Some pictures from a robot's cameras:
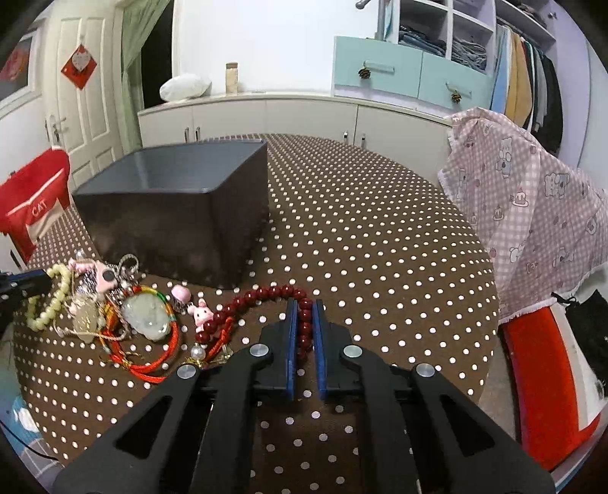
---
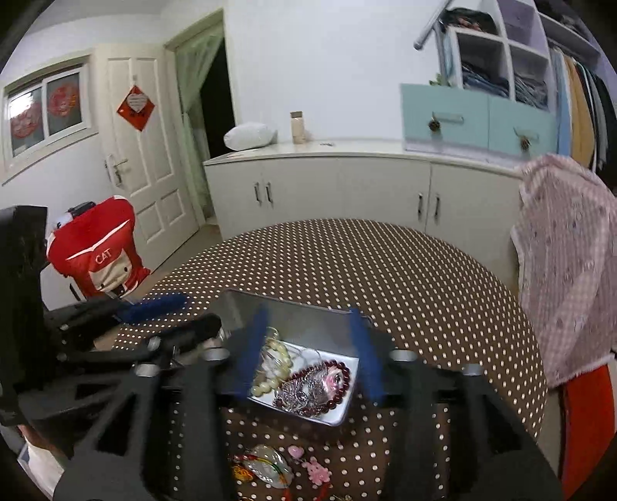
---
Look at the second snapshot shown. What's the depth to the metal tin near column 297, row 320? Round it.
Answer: 21cm
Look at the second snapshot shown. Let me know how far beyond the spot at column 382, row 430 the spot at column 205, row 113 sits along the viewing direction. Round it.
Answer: 183cm
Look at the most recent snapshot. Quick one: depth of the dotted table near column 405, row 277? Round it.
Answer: 31cm
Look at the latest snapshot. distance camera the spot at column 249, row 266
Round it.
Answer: 37cm
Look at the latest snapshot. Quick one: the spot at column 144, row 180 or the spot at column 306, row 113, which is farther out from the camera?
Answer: the spot at column 144, row 180
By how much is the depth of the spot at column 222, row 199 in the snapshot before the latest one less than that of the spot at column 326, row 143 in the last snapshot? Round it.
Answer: 105cm
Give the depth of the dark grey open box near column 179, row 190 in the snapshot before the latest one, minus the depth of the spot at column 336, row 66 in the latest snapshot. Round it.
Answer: -94cm
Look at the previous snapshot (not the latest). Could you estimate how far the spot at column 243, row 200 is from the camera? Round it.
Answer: 14cm
